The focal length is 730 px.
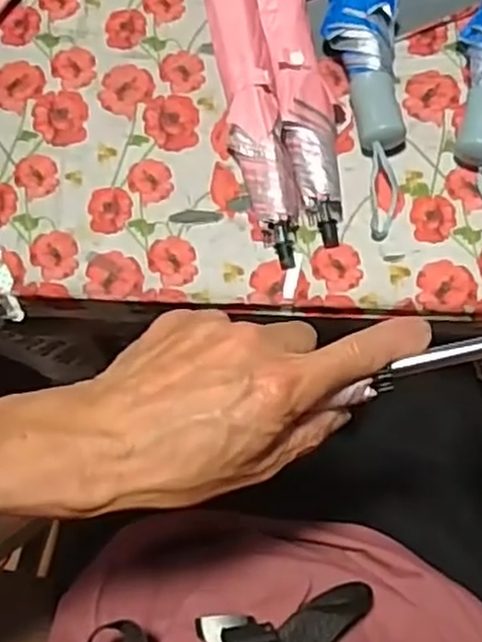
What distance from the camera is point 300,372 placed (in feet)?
1.07

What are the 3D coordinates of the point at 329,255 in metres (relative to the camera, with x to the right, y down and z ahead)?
(0.073, -0.054, 0.597)

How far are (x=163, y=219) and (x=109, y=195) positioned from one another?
0.177 ft

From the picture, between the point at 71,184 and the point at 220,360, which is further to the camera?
the point at 71,184

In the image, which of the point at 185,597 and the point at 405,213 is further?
the point at 405,213

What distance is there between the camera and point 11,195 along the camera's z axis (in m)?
0.64

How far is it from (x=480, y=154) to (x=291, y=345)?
327 mm

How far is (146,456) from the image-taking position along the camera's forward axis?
30.9 cm

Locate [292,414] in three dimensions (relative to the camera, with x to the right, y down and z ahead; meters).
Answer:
(0.023, 0.041, 0.325)

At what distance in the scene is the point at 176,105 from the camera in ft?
2.11

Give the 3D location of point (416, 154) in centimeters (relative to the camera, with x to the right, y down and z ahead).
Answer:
(15.0, -14.2, 61.1)

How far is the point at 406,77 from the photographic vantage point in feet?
2.07

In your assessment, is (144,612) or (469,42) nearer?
(144,612)

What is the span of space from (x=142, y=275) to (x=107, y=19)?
0.25 m

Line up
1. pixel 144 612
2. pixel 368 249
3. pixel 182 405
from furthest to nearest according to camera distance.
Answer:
pixel 368 249, pixel 144 612, pixel 182 405

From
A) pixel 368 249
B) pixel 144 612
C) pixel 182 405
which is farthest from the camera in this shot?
pixel 368 249

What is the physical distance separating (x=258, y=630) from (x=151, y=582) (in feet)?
0.32

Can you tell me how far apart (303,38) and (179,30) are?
0.12 meters

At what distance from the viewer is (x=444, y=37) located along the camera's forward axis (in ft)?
2.09

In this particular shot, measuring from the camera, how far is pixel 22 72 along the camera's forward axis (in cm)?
66.5

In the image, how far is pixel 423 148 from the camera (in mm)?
612

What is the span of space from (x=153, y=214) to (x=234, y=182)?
0.07 m

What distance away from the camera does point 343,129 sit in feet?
2.05
